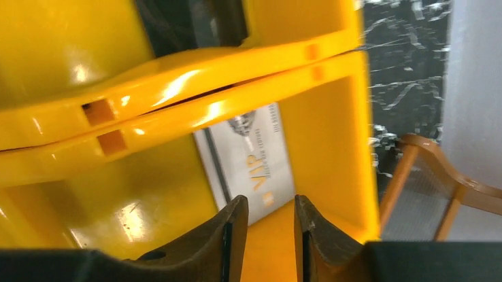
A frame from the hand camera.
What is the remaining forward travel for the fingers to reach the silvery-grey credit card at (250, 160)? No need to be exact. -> 0.05 meters
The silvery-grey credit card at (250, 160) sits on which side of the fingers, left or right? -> left
